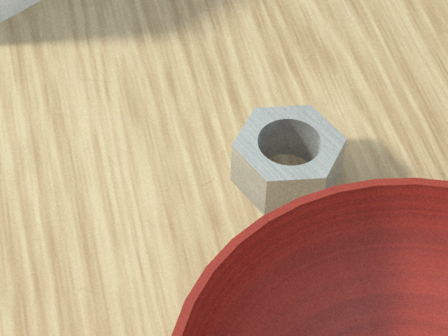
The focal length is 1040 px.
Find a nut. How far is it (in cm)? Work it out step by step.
Position in the image: (288, 138)
Edges: (245, 195), (324, 117)
Apparent size = sqrt((324 - 245)^2 + (195 - 117)^2) = 111 px
Actual size ≈ 4.3 cm
Distance from the camera = focal length * actual size / apparent size = 1040 * 4.3 / 111 = 40.3 cm
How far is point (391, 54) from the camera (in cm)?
46.0
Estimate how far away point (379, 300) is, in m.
0.357
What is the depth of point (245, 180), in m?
0.397
